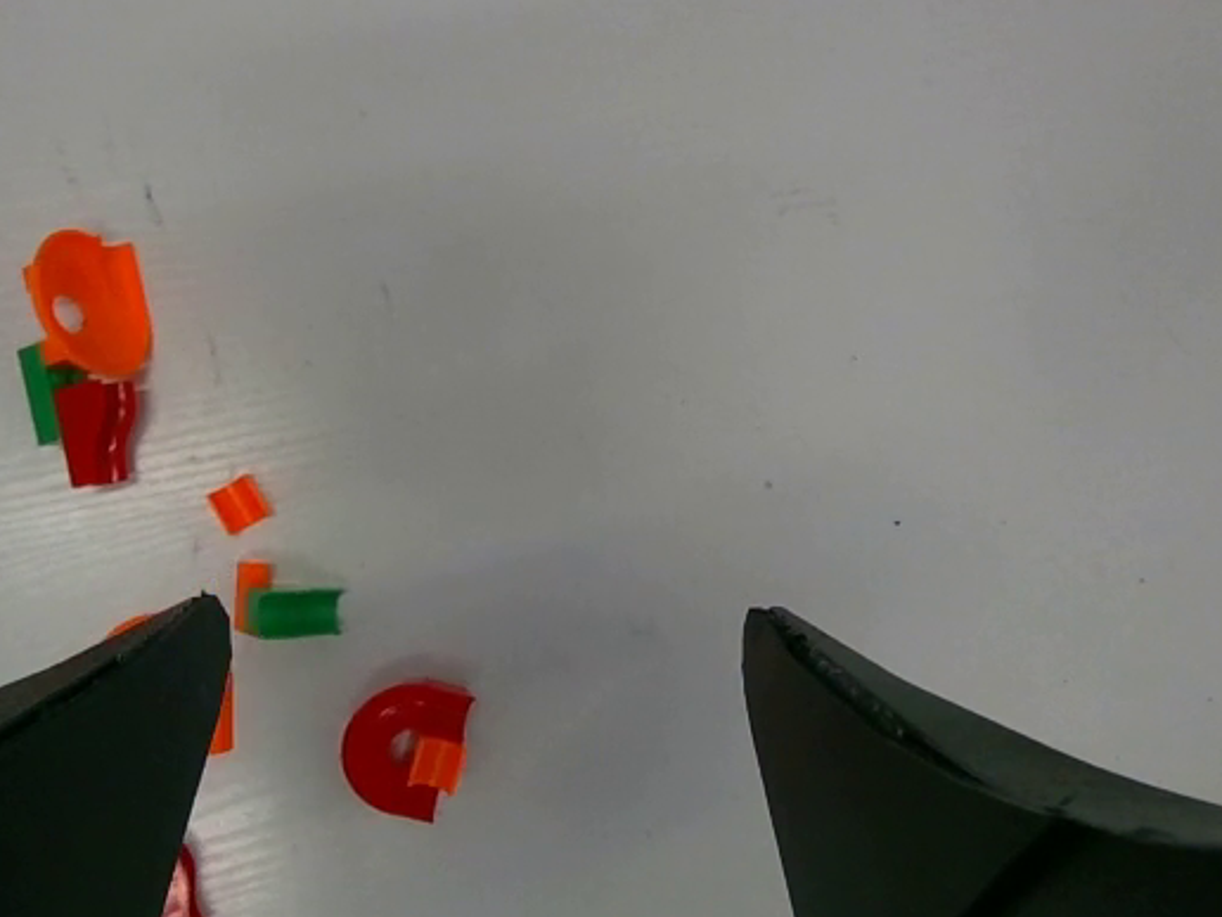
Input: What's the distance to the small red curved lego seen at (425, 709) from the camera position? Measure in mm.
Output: 315mm from the camera.
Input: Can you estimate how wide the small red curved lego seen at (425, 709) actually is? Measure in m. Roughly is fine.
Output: Best guess: 0.04m.
